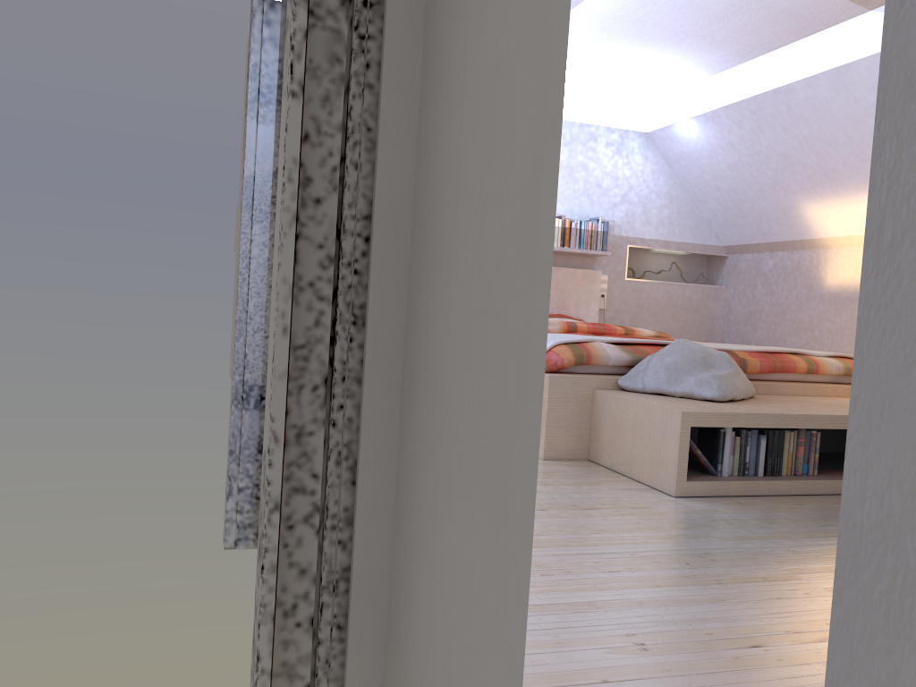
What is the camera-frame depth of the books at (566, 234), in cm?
646.9
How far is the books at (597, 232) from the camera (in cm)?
656.8
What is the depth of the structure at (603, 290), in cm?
674.1
